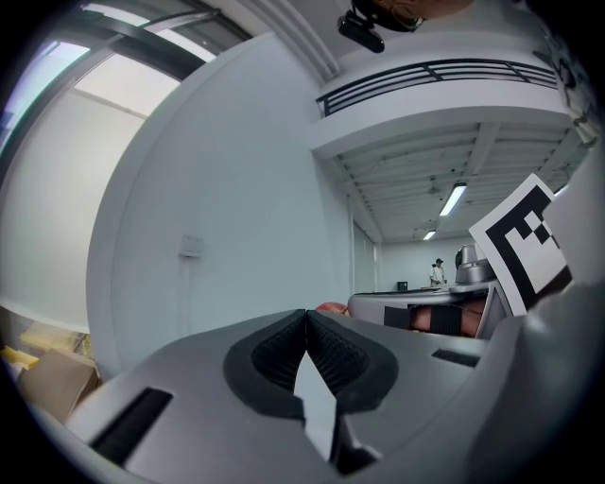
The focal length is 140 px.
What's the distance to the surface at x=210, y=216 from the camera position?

approx. 548 mm

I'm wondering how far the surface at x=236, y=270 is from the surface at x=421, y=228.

approx. 5216 mm

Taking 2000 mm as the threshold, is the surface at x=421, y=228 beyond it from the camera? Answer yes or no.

yes

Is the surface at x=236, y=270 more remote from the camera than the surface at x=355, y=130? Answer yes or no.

no

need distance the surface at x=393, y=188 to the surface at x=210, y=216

approx. 2665 mm

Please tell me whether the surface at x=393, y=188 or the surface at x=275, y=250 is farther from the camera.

the surface at x=393, y=188

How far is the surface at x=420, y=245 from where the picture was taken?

approx. 4522 mm

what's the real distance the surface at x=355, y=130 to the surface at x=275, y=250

approx. 1221 mm

